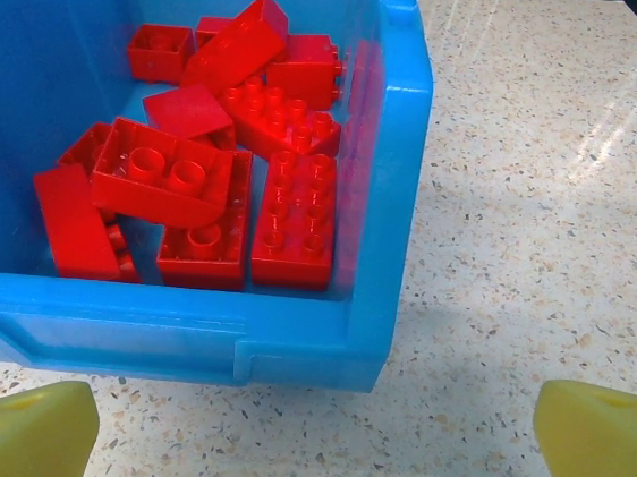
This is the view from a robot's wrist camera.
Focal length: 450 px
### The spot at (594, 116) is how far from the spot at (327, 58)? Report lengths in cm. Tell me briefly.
Roughly 18.4 cm.

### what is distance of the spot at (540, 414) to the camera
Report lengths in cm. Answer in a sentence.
The depth is 9.4 cm.

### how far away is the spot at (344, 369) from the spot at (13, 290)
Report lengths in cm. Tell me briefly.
Close to 9.6 cm.

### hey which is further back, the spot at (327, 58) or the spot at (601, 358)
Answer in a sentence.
The spot at (327, 58), it's more distant.

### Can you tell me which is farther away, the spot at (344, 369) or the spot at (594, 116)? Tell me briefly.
the spot at (594, 116)

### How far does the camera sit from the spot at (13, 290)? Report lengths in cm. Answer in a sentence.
The depth is 12.1 cm.

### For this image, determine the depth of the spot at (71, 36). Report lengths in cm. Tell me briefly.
Close to 19.7 cm.

